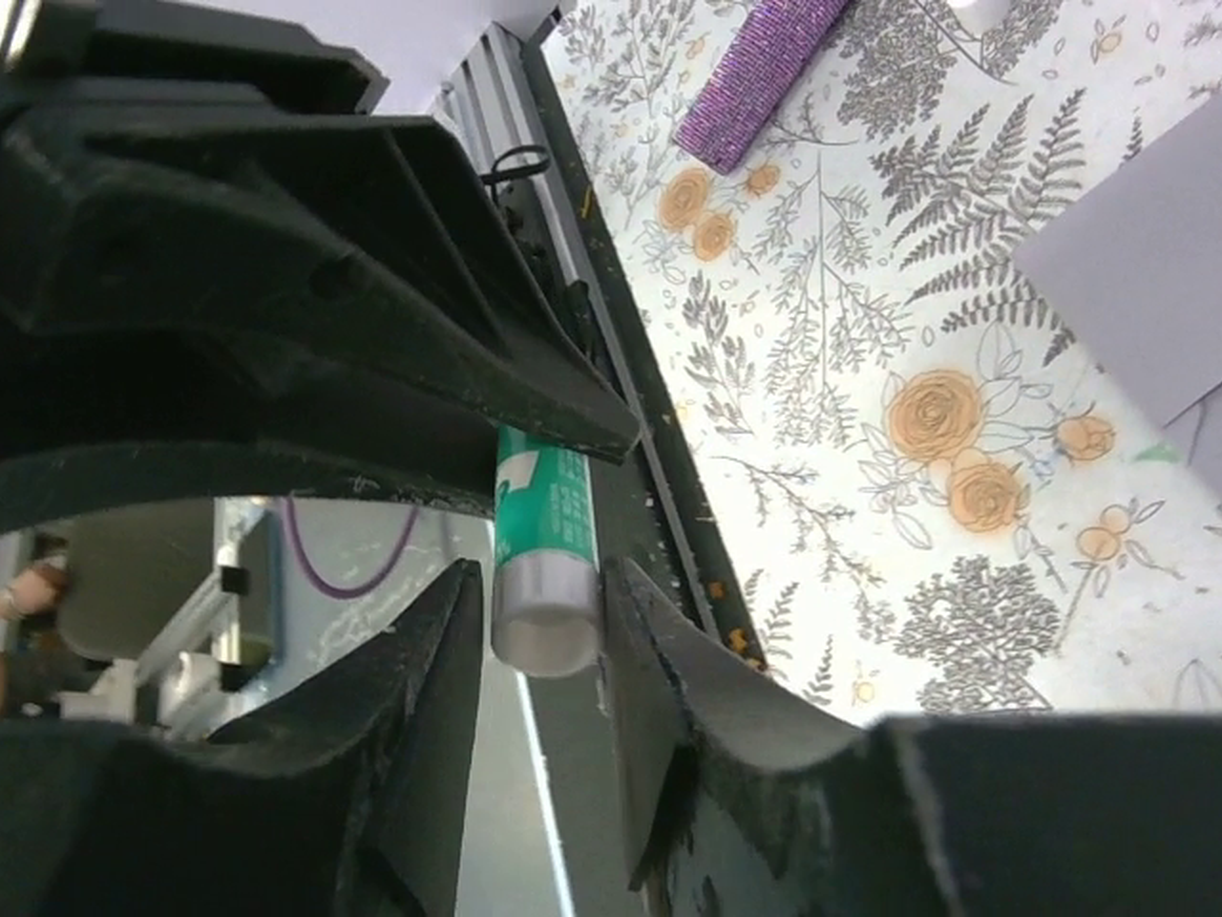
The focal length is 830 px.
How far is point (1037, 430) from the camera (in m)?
0.309
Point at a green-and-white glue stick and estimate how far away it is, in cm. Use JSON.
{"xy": [547, 574], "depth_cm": 14.0}
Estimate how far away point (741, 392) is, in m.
0.420
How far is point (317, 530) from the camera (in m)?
0.730
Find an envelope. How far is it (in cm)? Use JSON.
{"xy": [1188, 268], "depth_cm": 28.3}
